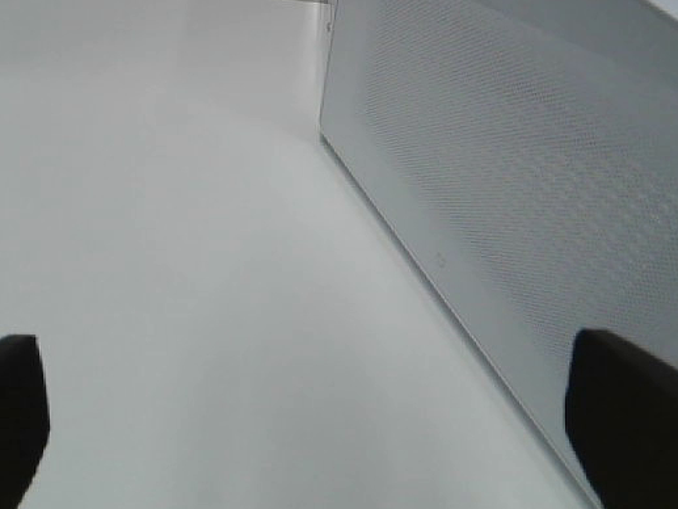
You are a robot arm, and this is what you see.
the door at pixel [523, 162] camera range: 0.329m
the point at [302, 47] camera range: 0.607m
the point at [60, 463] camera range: 0.343m
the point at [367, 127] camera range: 0.456m
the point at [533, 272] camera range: 0.350m
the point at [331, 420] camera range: 0.377m
